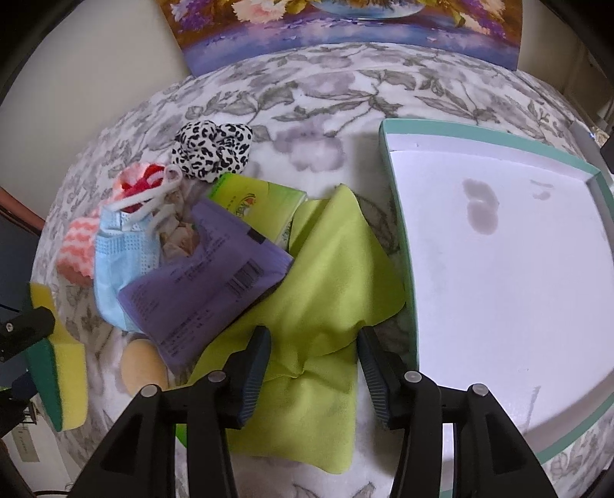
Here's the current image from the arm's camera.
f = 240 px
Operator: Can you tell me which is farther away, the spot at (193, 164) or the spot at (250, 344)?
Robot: The spot at (193, 164).
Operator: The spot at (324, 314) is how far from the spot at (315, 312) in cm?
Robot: 0.5 centimeters.
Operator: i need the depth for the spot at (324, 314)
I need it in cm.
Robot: 11.3 centimeters.
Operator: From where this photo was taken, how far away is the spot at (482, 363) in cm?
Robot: 10.0 centimeters.
